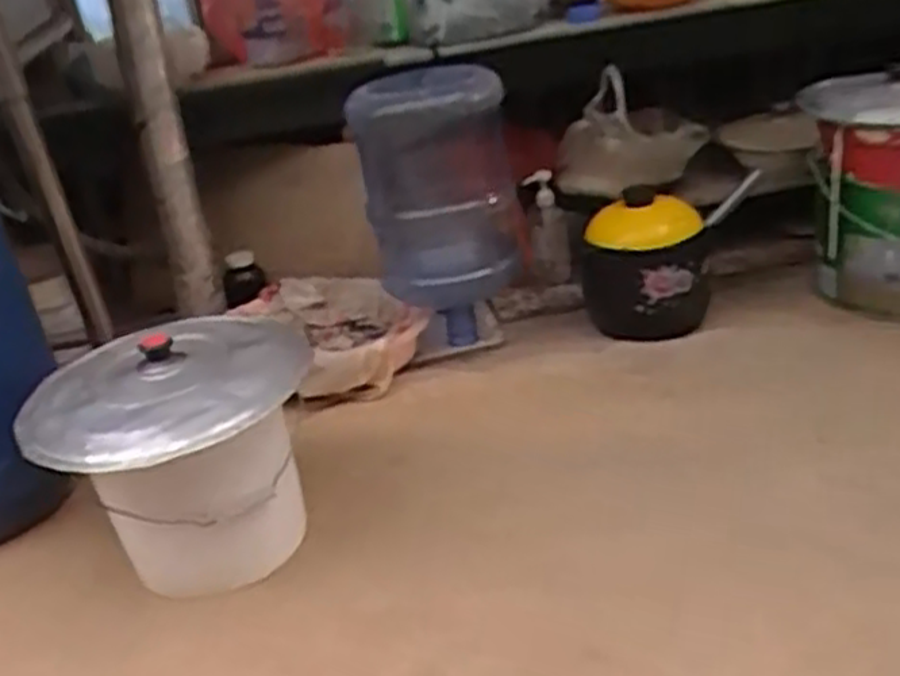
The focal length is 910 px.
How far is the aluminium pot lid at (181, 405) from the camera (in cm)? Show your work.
Edge pixels: (15, 439), (308, 343)
Physical size ≈ 37.9 cm
Size in pixels = √((308 - 15)² + (439 - 343)²) = 308 px
Depth = focal length × physical size / size in pixels = 910 × 37.9 / 308 = 112.0 cm
